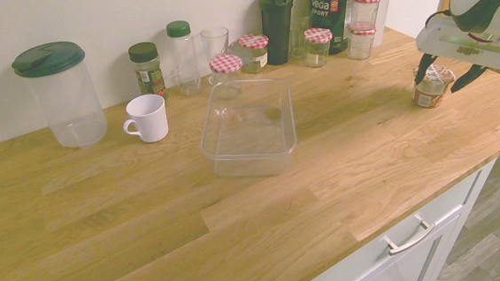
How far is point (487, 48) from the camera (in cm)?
69.2
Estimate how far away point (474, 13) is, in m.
0.515
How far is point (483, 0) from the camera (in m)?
0.497
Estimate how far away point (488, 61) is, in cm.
71.2
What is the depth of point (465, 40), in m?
0.688
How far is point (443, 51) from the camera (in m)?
0.713
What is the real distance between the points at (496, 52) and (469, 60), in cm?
4.8
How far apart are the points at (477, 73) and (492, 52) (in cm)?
6.5
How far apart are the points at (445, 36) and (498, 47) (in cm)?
10.6
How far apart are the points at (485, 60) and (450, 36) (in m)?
0.098
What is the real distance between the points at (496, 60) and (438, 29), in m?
0.148
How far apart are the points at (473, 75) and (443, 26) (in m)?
0.163
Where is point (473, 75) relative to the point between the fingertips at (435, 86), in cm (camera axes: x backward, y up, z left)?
5.6, 1.9, -5.2
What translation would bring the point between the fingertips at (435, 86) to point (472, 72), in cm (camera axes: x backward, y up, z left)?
6.2, 2.6, -4.6
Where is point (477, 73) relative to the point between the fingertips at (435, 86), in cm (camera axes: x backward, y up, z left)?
6.1, 2.2, -5.8
